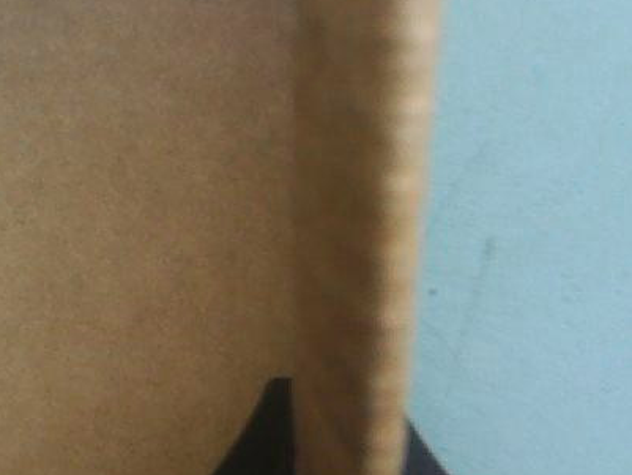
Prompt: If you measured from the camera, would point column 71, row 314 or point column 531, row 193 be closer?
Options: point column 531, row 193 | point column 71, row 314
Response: point column 71, row 314

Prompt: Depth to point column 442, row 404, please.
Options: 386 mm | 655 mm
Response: 386 mm

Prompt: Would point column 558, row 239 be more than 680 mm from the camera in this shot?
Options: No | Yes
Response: No

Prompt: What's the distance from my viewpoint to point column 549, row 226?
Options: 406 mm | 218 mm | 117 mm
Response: 406 mm

